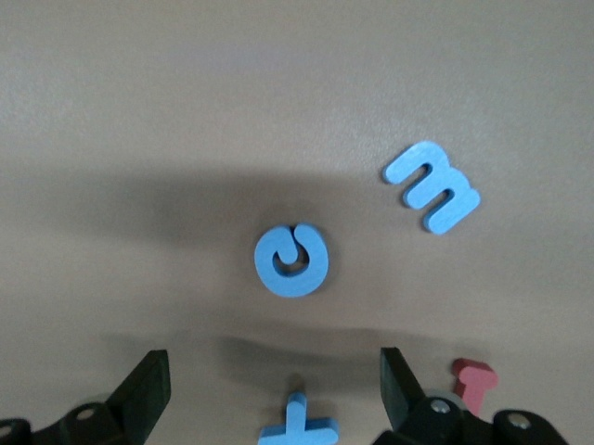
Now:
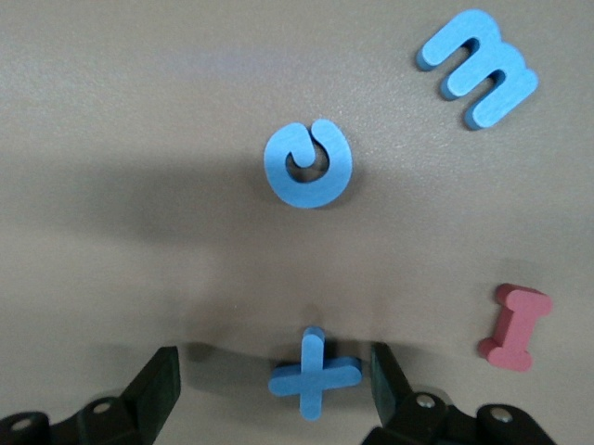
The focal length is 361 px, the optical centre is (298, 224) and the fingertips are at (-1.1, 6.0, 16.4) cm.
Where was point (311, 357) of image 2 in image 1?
[295, 420]
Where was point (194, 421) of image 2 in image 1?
out of view
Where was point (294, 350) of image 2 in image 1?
[280, 412]
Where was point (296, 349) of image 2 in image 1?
[281, 411]
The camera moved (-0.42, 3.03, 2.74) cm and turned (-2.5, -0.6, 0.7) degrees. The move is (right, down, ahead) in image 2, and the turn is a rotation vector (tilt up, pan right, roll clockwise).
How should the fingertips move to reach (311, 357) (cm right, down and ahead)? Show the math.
Match in image 1: (295, 420)
Lens distortion: small
Without the rotation = (295, 420) rotated by (2.5, 0.6, -0.7) degrees = (301, 400)
Parallax in y = 400 - 357 = 43 px
Pixels from centre = 400 - 224 = 176 px
Depth = (focal length * move down - pixels from centre * move ahead) / parallax = (361 * 3.03 - 176 * 2.74) / 43 = (1093.83 - 482.24) / 43 = 611.59 / 43 = 14.2 cm
Right of the camera = (x - centre x) * depth / focal length = (311 - 298) * 14.2 / 361 = 0.5 cm
Down from the camera = (y - centre y) * depth / focal length = (357 - 224) * 14.2 / 361 = 5.2 cm
Offset = (right, down, depth) - fingertips = (0.5, 5.2, 14.2) - (-1.1, 6.0, 16.4) = (1.6, -0.8, -2.2) cm
Would the fingertips close on that exact spot? yes
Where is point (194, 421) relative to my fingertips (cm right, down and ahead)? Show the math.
Match in image 1: out of view, so can't triangulate
Depth ~ 15.5 cm
Right of the camera = (x - centre x) * depth / focal length = (194 - 298) * 15.5 / 361 = -4.5 cm
Down from the camera = (y - centre y) * depth / focal length = (421 - 224) * 15.5 / 361 = 8.5 cm
Offset = (right, down, depth) - fingertips = (-4.5, 8.5, 15.5) - (-1.1, 6.0, 16.4) = (-3.4, 2.5, -0.9) cm
Would the fingertips close on that exact spot? no
